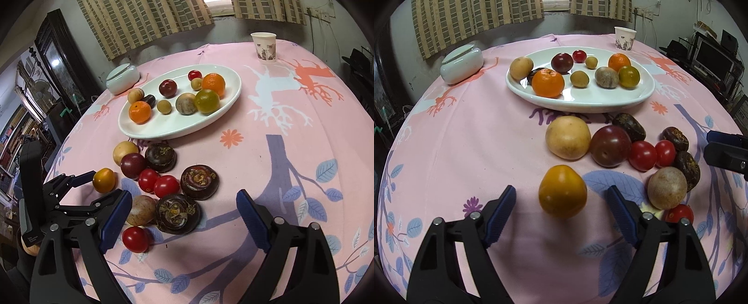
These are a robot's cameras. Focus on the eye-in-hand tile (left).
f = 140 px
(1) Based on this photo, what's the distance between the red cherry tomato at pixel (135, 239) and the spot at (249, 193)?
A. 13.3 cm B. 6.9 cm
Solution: A. 13.3 cm
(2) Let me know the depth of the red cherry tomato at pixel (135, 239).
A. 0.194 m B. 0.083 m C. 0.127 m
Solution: C. 0.127 m
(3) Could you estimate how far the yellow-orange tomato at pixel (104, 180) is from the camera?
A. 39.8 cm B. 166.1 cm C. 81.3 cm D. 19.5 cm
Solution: D. 19.5 cm
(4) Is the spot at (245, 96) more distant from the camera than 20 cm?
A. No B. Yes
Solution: B. Yes
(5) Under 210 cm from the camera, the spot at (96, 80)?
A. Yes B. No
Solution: A. Yes
